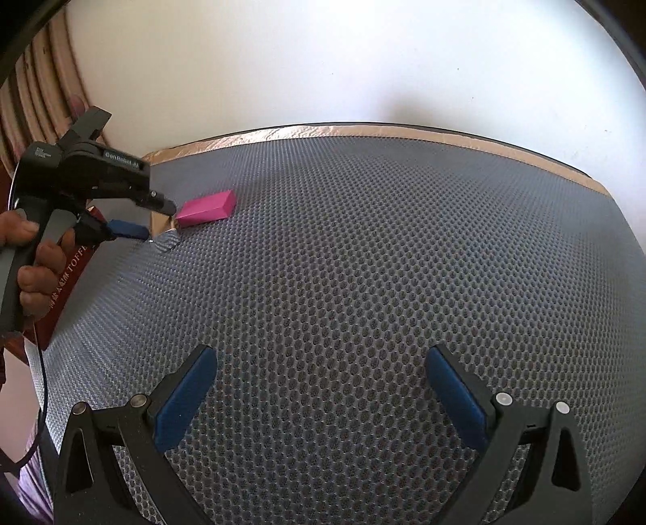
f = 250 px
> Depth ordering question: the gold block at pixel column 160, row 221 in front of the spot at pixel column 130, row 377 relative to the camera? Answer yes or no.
no
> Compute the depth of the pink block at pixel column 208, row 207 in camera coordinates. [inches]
8.2 inches
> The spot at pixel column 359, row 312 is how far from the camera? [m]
0.132 meters
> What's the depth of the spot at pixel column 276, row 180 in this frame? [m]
0.241 meters
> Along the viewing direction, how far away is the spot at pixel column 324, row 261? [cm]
15.7 centimeters
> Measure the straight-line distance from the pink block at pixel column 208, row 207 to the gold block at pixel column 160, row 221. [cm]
6.3 centimeters
